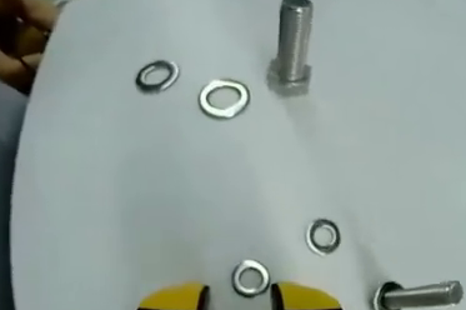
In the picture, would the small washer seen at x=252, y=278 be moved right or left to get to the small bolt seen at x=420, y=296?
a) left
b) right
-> b
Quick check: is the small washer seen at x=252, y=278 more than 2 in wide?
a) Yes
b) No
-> b
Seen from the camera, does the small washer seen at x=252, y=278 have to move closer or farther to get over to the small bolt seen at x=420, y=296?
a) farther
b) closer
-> b
